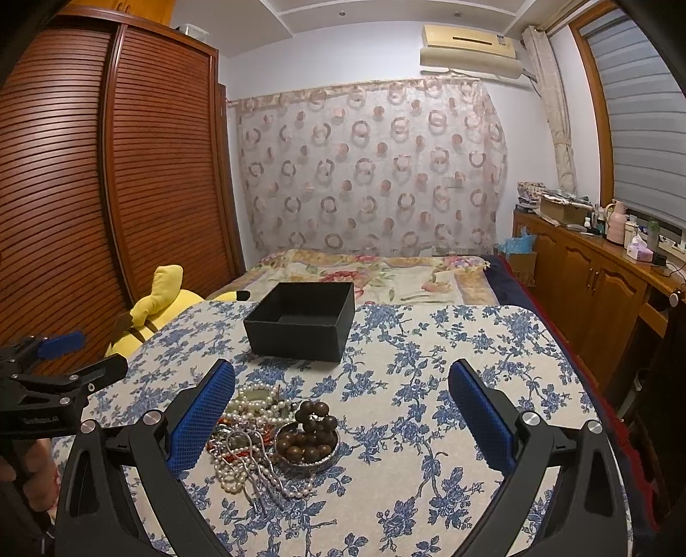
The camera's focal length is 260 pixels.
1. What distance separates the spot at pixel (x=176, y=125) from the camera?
Estimated at 34.2 in.
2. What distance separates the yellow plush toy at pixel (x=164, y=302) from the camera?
Estimated at 25.9 in.
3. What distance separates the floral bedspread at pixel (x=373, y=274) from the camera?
Estimated at 52.7 in.
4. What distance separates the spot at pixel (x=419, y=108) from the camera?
Estimated at 67.0 in.
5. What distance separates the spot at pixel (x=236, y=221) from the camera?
Estimated at 87.6 in.
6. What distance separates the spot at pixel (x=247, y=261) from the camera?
Estimated at 96.3 in.
